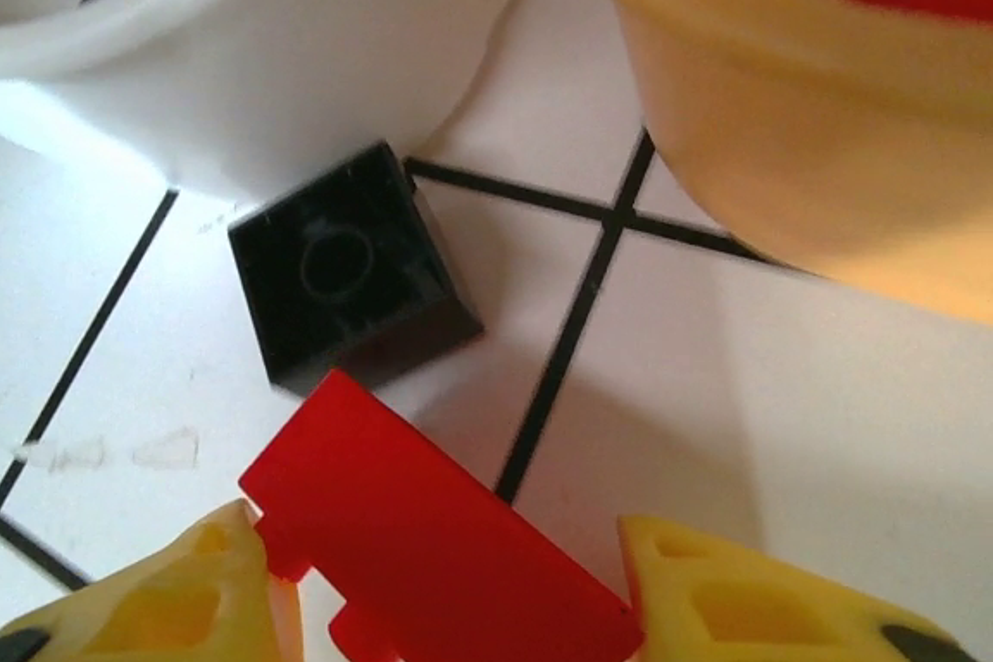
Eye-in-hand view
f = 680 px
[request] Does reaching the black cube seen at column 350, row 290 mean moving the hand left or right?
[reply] left
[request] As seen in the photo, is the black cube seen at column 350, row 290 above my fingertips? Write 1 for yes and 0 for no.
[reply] 1
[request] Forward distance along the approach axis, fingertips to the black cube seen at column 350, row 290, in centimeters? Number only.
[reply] 2.7
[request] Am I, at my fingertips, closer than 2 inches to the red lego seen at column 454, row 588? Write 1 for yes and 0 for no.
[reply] 1
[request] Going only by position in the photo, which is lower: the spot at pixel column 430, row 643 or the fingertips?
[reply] the spot at pixel column 430, row 643
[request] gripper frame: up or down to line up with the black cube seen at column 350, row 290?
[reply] up
